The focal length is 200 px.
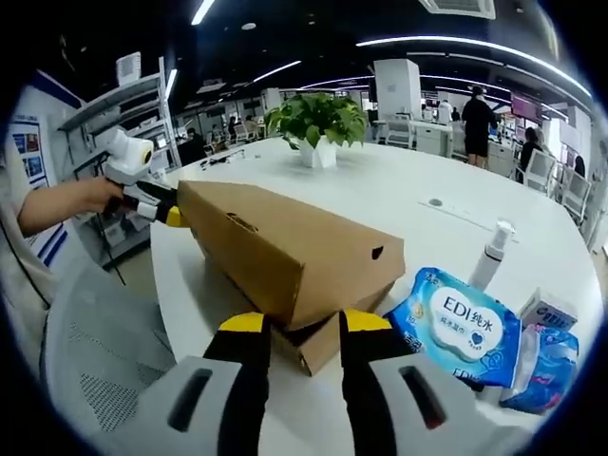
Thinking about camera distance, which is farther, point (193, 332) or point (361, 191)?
point (361, 191)

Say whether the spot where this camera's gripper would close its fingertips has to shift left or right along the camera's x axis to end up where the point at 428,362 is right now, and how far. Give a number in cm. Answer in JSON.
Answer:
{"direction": "right", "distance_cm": 3.5}

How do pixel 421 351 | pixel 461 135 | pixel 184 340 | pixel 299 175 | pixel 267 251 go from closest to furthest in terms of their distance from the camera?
pixel 267 251 → pixel 421 351 → pixel 184 340 → pixel 299 175 → pixel 461 135

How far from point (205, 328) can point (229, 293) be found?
0.225 ft

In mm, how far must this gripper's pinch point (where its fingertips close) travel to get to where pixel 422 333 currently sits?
116

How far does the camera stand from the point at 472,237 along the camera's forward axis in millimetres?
299

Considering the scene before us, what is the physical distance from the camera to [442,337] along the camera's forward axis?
0.139 meters

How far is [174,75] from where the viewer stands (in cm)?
272.0

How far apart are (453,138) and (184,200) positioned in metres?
3.229

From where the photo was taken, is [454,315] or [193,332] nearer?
[454,315]

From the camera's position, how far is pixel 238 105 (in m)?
5.402

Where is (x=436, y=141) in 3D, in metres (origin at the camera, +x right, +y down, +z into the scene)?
(1.907, -1.208, 2.251)

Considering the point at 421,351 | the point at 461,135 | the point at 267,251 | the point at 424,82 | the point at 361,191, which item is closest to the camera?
the point at 267,251

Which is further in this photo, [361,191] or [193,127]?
[193,127]

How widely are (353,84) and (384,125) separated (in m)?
3.196

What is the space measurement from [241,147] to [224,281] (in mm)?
1533

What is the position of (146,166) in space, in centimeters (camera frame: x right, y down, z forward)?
(-25.5, -9.4, 23.9)

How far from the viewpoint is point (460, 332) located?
0.443 feet

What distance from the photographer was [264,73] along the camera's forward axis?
4569 millimetres

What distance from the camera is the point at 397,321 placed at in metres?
0.159

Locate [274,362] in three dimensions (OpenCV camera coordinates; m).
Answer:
(-0.033, 0.152, 0.181)

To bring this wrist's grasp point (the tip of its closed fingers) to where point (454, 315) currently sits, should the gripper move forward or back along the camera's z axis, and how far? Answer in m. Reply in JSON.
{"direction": "forward", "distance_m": 0.024}

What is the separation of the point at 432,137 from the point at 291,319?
10.354 ft

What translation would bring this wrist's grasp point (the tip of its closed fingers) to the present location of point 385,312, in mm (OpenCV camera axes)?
(89, 54, 91)

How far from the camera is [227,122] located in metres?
5.410

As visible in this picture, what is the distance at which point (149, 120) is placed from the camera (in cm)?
219.3

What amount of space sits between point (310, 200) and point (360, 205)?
0.128 metres
